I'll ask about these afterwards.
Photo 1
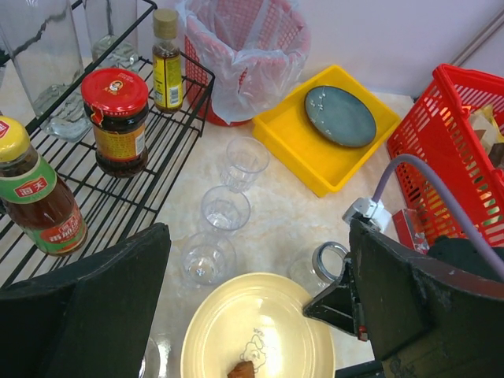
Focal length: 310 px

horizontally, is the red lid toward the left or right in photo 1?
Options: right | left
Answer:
left
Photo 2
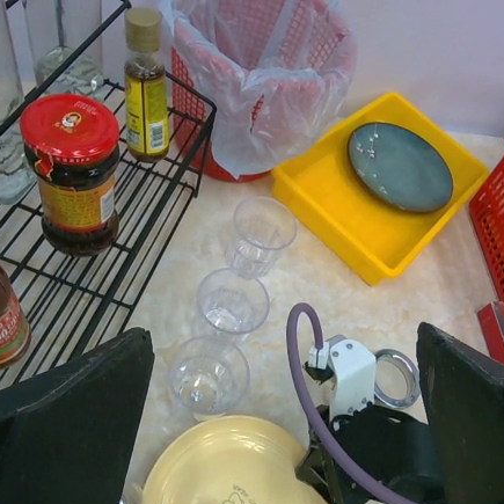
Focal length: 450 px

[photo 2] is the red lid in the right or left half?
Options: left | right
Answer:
left
